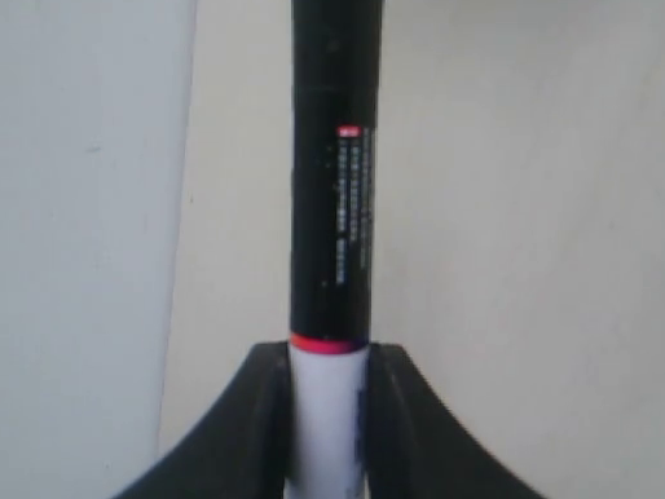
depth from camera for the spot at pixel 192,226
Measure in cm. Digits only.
32.7
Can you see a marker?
Yes
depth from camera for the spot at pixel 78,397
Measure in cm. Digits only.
38.8
